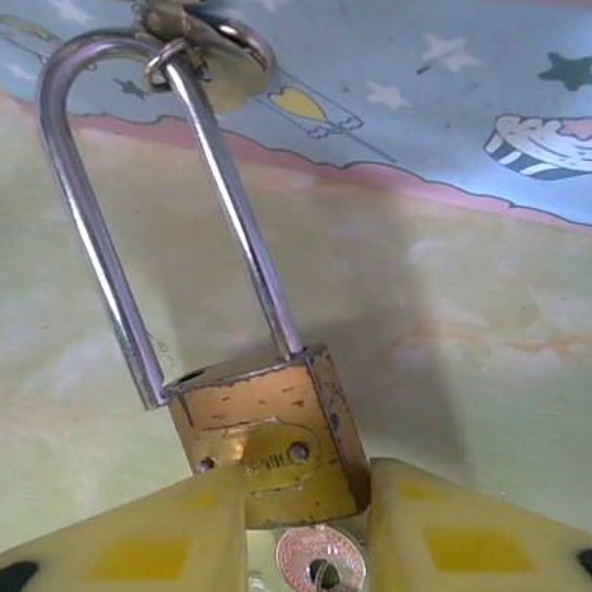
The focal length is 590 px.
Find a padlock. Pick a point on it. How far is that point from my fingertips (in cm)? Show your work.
Where the fingertips would meet: pixel (306, 493), depth ≈ 9.3 cm
Padlock: pixel (269, 416), depth ≈ 8.9 cm
Ahead = object depth - fingertip depth = 8.9 - 9.3 = -0.4 cm
Right of the fingertips ≈ -0.6 cm
Down from the fingertips ≈ -1.3 cm
Straight-line distance = √(ahead² + right² + down²) = √((-0.4)² + (-0.6)² + (-1.3)²) = 1.5 cm
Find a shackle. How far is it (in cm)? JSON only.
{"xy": [94, 47], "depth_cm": 8.5}
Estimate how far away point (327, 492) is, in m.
0.088
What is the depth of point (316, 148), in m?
0.110
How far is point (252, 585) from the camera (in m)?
0.103
